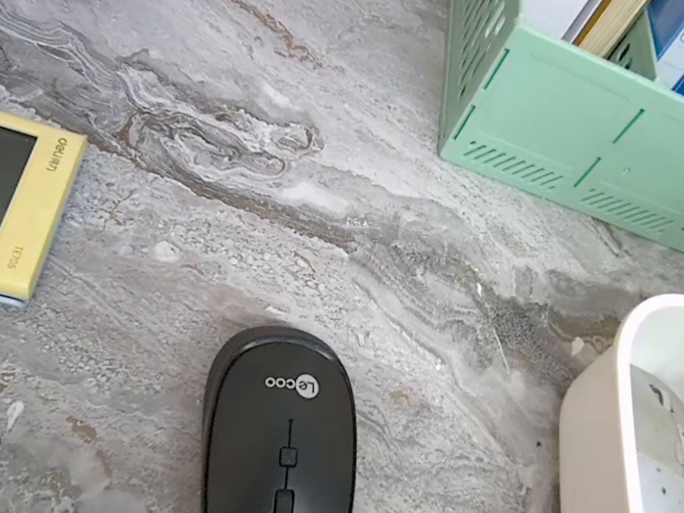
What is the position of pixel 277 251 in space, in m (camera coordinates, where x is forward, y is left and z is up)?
(0.304, 0.030, 0.001)

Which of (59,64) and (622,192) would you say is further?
(622,192)

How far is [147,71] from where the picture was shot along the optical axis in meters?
0.337

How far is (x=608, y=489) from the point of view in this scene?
0.227 m

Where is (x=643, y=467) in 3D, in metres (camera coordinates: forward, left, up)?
(0.250, -0.127, -0.084)

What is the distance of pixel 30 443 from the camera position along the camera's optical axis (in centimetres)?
23.0

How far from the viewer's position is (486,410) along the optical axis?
0.956ft

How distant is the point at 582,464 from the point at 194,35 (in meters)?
0.284

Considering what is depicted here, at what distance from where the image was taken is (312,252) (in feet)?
1.016

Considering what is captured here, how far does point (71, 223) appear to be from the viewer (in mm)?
280

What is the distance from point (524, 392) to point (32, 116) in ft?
0.847

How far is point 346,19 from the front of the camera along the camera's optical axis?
0.407 metres

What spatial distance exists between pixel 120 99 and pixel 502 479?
0.813 feet

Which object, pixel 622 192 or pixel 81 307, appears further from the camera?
pixel 622 192

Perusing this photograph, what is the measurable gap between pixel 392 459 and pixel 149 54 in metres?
0.227

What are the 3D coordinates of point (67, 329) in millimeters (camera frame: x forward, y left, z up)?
(256, 107, -28)

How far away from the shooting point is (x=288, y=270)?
0.985 ft

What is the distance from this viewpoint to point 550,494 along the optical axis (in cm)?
27.8

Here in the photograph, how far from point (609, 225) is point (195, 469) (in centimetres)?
28.0

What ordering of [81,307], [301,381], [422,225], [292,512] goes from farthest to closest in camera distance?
[422,225] → [81,307] → [301,381] → [292,512]

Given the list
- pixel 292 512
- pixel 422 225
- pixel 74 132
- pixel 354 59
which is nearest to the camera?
pixel 292 512

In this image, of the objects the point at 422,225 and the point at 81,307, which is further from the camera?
the point at 422,225
